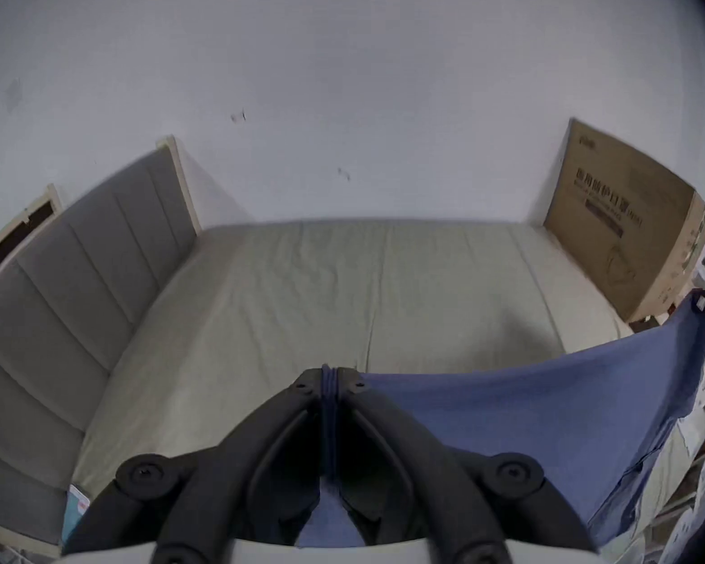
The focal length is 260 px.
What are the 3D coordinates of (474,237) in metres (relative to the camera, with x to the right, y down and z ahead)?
(0.429, -0.149, 0.831)

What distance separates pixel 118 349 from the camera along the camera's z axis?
43.3 cm

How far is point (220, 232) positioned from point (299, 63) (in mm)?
641

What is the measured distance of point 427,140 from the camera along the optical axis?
739mm

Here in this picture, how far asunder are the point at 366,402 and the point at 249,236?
2.753 feet

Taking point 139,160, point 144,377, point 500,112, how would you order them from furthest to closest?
1. point 500,112
2. point 139,160
3. point 144,377

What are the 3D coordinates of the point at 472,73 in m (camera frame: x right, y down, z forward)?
(0.402, -0.644, 0.575)

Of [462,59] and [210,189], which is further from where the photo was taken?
[210,189]

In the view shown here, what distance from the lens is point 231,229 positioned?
861mm

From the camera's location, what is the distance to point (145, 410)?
35.8 centimetres

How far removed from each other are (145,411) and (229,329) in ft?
0.877

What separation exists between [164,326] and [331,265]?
476 mm

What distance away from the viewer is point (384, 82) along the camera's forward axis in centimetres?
60.7

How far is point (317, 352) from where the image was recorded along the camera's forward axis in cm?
50.1

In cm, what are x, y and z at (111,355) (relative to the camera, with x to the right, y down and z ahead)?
(-56.0, 18.8, 40.7)

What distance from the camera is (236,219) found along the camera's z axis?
2.912ft

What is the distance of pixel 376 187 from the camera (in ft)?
2.774

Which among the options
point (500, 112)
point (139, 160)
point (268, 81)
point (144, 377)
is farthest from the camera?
point (500, 112)

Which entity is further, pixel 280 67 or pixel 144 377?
pixel 280 67

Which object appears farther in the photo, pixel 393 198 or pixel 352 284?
pixel 393 198

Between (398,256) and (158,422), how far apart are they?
0.726 meters

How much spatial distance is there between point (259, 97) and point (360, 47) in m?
0.342

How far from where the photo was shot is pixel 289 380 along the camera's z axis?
451 millimetres
